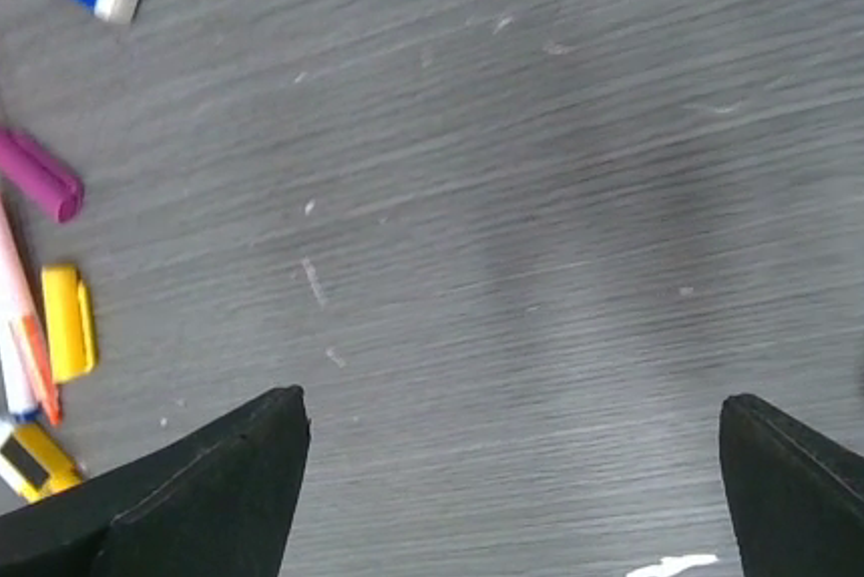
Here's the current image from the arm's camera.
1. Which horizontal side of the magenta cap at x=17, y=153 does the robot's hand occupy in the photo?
Right
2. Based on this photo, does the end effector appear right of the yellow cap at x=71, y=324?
Yes
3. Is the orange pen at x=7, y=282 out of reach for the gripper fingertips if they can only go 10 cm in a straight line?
Yes
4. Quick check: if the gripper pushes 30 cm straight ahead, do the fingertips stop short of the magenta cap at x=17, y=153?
No
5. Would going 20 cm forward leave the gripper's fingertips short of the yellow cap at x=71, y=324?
No
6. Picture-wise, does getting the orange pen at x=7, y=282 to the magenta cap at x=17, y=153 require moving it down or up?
Up
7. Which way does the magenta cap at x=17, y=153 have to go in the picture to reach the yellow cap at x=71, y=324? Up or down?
Down
